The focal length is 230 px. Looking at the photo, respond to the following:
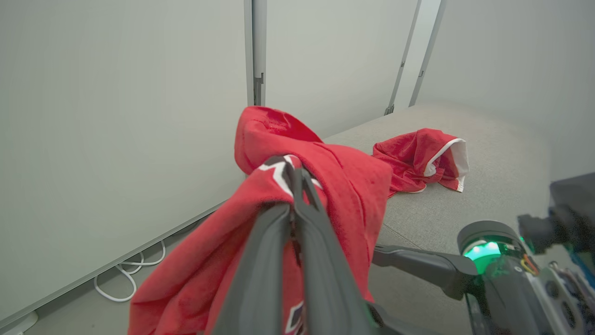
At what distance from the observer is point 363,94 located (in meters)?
1.213

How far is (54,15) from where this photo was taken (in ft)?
1.134

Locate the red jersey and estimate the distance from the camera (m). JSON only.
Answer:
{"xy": [353, 186], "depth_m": 0.119}

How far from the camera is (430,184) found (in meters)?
0.477

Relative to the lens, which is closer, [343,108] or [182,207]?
[182,207]

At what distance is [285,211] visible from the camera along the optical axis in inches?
3.08

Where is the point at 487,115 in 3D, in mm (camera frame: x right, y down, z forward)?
(828, -201, 967)

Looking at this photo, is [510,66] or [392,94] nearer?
[510,66]

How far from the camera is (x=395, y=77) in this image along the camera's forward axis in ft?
4.558

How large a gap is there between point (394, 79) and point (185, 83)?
4.100ft

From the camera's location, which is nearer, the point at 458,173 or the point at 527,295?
the point at 527,295

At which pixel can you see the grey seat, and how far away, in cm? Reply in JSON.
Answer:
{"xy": [502, 153], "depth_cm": 62.5}

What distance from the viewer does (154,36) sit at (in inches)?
18.41

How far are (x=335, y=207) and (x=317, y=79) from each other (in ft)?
2.878

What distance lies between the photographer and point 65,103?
40.4 cm

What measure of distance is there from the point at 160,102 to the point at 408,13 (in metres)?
1.291

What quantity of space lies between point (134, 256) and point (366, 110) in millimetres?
1249

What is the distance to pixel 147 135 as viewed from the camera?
0.535m

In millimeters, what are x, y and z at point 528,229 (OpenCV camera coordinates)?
(102, 30, 96)
